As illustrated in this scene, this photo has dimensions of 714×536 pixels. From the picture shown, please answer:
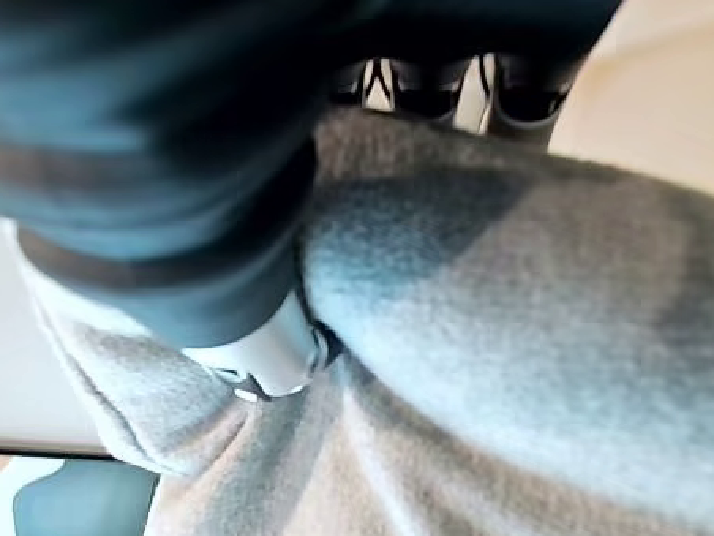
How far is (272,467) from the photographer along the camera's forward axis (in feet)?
0.353

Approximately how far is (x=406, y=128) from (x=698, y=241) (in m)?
0.046

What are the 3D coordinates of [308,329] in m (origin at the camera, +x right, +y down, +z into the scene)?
(-0.009, 0.012, 0.096)

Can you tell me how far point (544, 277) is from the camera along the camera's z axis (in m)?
0.079

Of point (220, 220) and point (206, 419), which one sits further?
point (206, 419)

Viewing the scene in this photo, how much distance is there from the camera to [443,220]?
3.24 inches

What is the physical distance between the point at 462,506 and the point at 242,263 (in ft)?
0.192

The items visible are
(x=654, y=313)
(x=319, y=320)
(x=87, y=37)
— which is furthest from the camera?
(x=319, y=320)

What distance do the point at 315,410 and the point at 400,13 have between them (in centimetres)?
7.6

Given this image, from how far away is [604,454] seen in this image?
80mm

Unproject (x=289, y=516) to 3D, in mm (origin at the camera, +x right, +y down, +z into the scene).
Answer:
(-15, 54, 104)

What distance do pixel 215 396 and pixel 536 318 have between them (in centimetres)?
6.4

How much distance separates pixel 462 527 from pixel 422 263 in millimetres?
48

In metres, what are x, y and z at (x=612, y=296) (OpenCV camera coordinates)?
(0.037, 0.004, 0.077)

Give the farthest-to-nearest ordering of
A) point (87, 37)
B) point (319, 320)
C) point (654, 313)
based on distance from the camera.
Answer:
point (319, 320)
point (654, 313)
point (87, 37)

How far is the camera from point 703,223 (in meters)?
0.077

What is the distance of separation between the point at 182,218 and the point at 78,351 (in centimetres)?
4.8

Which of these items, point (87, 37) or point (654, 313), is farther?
point (654, 313)

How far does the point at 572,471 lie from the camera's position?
82mm

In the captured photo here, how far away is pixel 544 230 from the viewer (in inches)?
3.14

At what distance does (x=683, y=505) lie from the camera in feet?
0.251

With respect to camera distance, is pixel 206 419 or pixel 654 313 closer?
pixel 654 313

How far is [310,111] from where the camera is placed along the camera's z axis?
0.221 ft
